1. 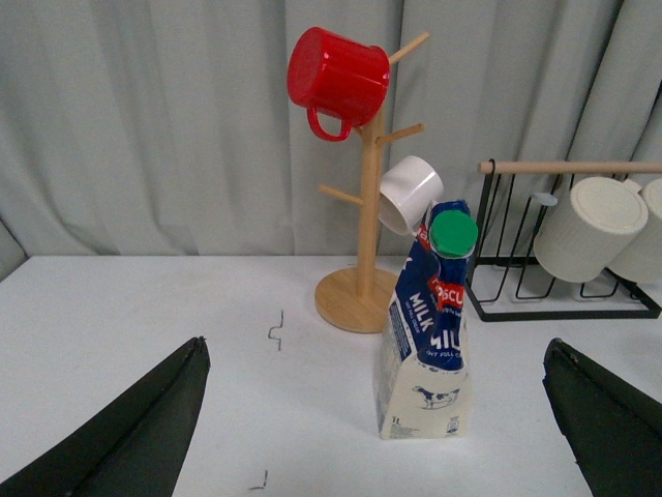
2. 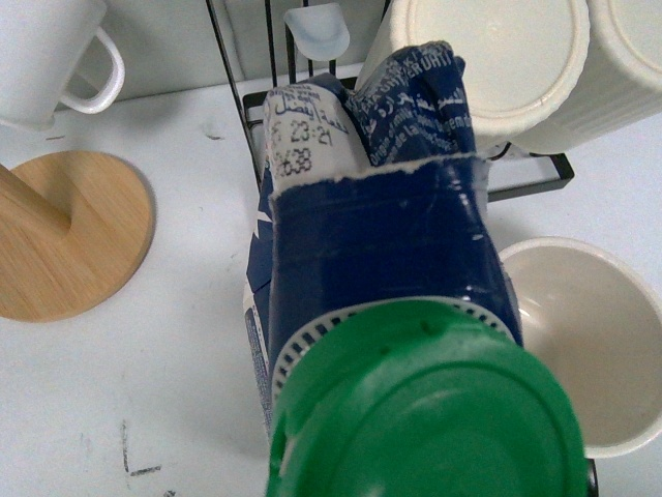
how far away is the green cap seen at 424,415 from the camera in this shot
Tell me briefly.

Close to 57 millimeters.

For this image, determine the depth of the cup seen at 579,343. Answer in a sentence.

I'd estimate 231 millimeters.

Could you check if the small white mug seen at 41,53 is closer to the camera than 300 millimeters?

Yes.

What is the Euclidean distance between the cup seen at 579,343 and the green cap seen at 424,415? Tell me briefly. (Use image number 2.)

Around 217 millimeters.

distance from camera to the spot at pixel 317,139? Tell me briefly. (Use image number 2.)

About 68 millimeters from the camera.

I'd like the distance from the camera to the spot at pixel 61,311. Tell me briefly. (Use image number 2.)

255 millimeters, roughly.

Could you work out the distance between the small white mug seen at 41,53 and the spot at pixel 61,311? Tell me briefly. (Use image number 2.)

Close to 152 millimeters.

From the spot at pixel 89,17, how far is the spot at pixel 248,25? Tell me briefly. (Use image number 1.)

About 160 millimeters apart.

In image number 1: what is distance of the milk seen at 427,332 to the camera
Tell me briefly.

Roughly 303 millimeters from the viewpoint.

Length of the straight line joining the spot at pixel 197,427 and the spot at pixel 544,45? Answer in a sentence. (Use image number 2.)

It's about 253 millimeters.

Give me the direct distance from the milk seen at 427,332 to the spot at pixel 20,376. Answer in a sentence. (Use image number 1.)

That's roughly 422 millimeters.

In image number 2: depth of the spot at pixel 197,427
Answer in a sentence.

I'd say 241 millimeters.

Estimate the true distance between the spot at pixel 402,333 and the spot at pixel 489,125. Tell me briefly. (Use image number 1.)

317 millimeters or so.

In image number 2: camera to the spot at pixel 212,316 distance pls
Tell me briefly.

Depth: 267 millimeters.

